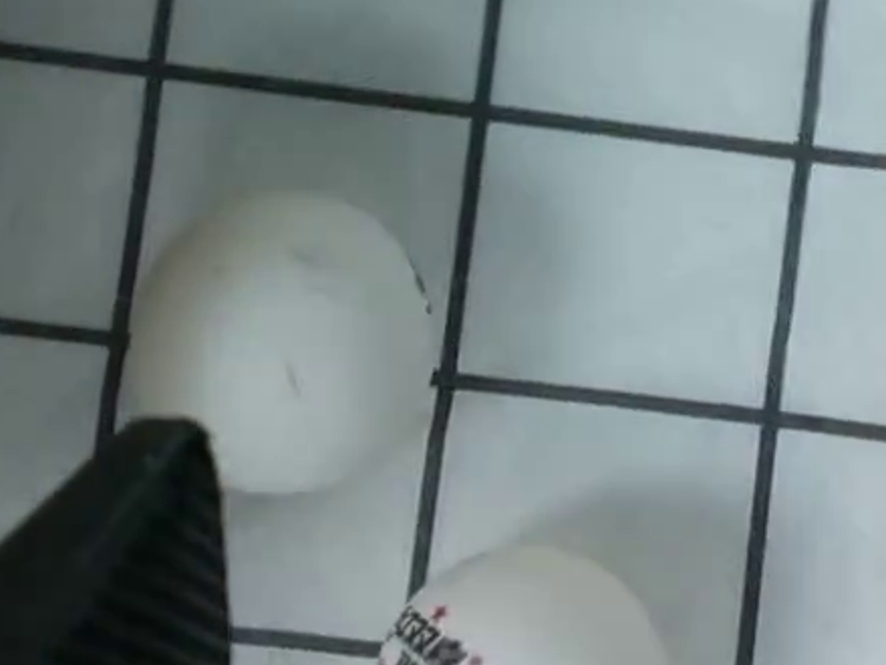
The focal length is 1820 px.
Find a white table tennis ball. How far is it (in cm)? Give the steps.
Location: (278, 305)
Opposite edges: (131, 343), (435, 343)
Span in the image = 435 - 131 = 304 px
True span ≈ 3.9 cm
Depth = focal length · true span / span in the image = 1820 · 3.9 / 304 = 23.3 cm
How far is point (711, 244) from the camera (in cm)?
26.4
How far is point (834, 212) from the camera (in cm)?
26.5
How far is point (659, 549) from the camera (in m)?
0.26
